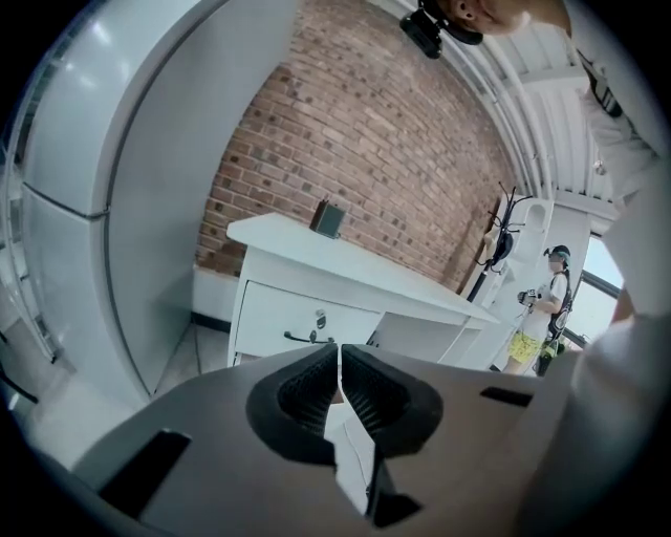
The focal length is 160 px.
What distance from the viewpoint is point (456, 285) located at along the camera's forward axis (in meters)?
1.436

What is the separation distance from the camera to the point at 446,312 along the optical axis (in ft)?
1.623

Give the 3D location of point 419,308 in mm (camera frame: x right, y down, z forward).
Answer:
(241, 125, 436)

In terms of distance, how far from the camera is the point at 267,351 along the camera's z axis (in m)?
0.315

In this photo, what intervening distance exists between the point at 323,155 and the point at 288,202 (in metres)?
0.287

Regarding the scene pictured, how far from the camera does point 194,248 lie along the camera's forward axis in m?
0.575

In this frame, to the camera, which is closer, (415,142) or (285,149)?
(285,149)

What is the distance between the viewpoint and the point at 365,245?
0.925m

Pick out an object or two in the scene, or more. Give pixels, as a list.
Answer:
- handle (310, 340)

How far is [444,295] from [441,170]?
91.9 centimetres

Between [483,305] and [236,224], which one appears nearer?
[236,224]

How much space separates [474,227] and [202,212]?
6.550 ft

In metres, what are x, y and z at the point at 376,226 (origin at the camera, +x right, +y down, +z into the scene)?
(0.223, -0.241, 0.903)

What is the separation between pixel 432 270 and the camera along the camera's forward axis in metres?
1.204

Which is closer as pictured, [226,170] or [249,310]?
[249,310]

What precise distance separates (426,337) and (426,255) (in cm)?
62.3

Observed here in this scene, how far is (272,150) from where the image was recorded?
23.54 inches

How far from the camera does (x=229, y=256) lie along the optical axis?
705 mm
